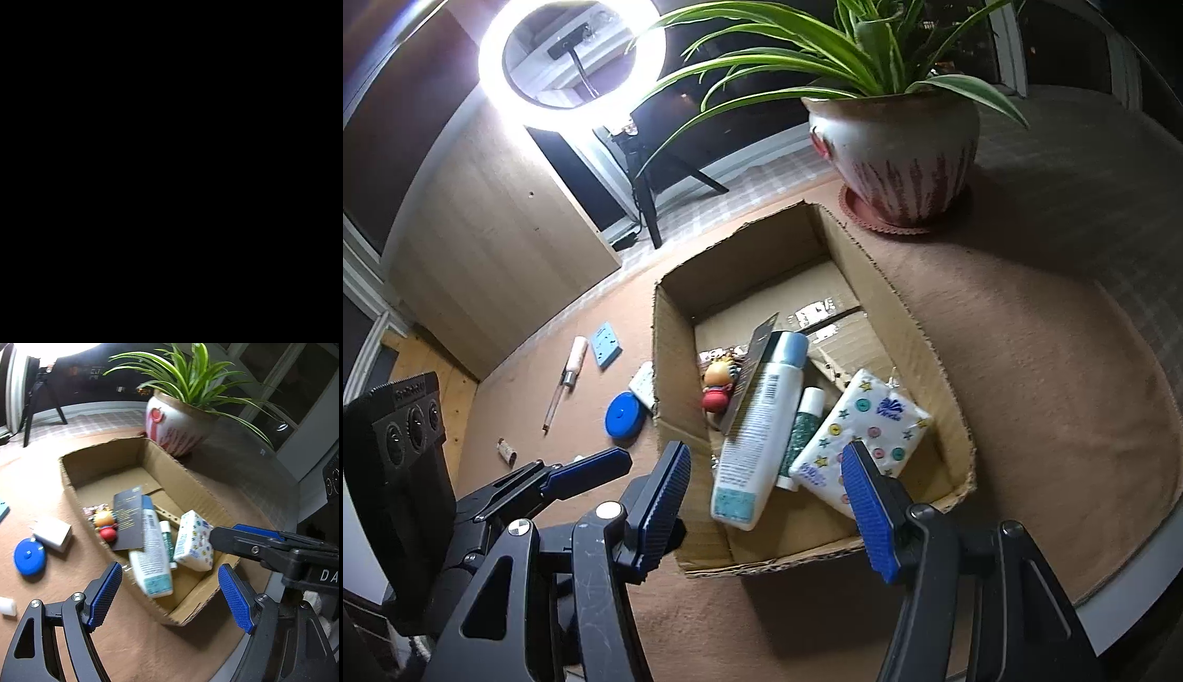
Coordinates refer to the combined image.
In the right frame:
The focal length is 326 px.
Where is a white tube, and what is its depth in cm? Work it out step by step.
Position in the image: (763, 425)
Endpoints: (734, 420), (789, 438)
Apparent size = sqrt((789 - 734)^2 + (438 - 420)^2) = 58 px
Real size ≈ 3.9 cm
Distance from the camera = focal length * real size / apparent size = 326 * 3.9 / 58 = 21.9 cm
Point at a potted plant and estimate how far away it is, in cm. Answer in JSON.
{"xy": [899, 152], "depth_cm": 19.2}
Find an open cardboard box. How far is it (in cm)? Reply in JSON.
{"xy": [899, 308], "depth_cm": 18.3}
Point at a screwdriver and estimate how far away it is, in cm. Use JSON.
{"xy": [566, 378], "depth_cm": 37.8}
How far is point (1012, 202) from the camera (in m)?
0.249
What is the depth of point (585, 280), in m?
0.502
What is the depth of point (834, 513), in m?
0.189
